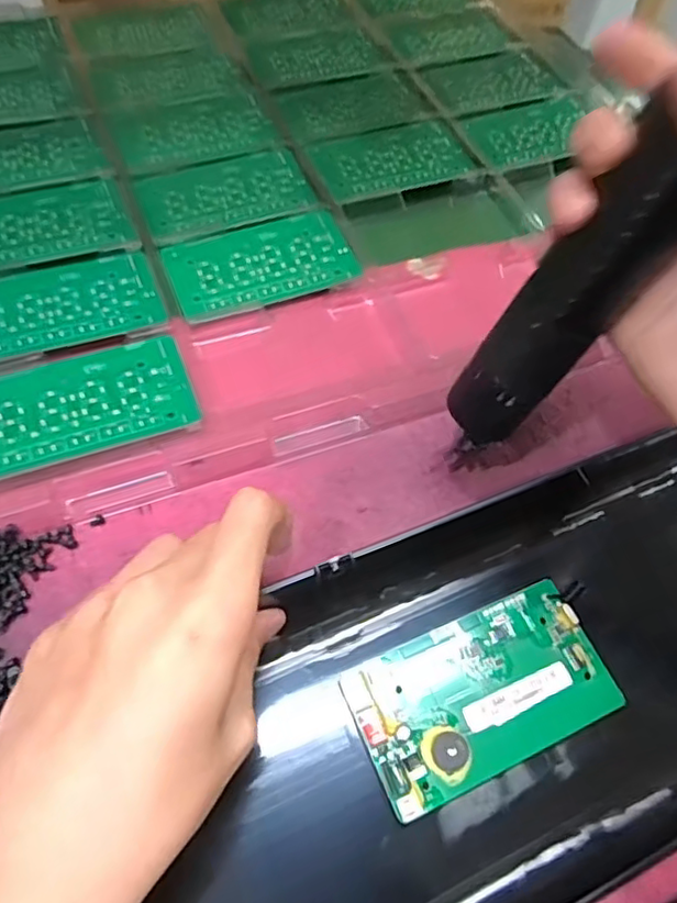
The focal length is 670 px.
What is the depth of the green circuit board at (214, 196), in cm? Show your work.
Edges: (143, 215), (305, 178)
True span ≈ 10.6 cm
Apparent span = √((305 - 143)² + (215 - 178)²) = 166 px
Distance = focal length × true span / apparent span = 670 × 10.6 / 166 = 42.8 cm
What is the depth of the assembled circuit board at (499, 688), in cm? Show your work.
Edges: (369, 756), (590, 640)
True span ≈ 10.4 cm
Apparent span = √((590 - 369)² + (756 - 640)²) = 250 px
Distance = focal length × true span / apparent span = 670 × 10.4 / 250 = 27.9 cm
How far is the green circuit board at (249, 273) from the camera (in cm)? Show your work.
Edges: (171, 287), (349, 244)
True span ≈ 10.8 cm
Apparent span = √((349 - 171)² + (287 - 244)²) = 183 px
Distance = focal length × true span / apparent span = 670 × 10.8 / 183 = 39.5 cm
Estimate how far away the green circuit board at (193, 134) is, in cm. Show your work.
Edges: (119, 147), (268, 119)
True span ≈ 10.4 cm
Apparent span = √((268 - 119)² + (147 - 119)²) = 152 px
Distance = focal length × true span / apparent span = 670 × 10.4 / 152 = 45.8 cm
